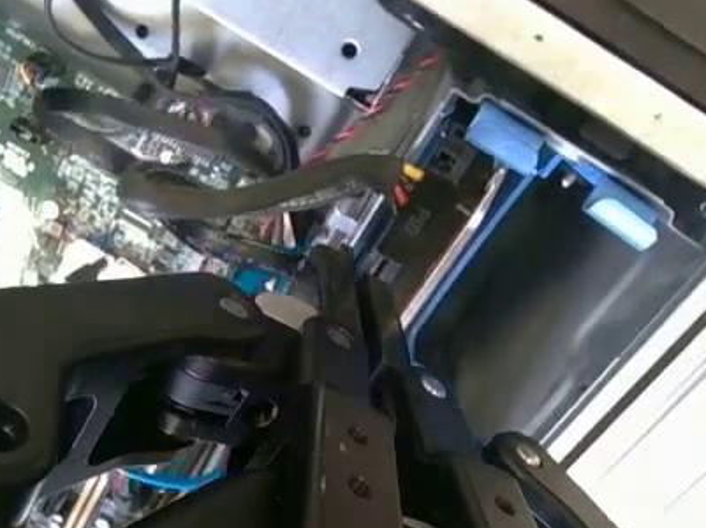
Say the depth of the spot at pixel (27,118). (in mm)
roughly 316 mm
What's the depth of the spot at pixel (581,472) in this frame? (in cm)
roughly 36.0 cm
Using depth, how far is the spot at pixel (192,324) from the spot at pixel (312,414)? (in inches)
roughly 0.9 in
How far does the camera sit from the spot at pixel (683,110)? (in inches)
roughly 5.5 in
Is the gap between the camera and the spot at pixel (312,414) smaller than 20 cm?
yes
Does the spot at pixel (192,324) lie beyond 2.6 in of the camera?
yes
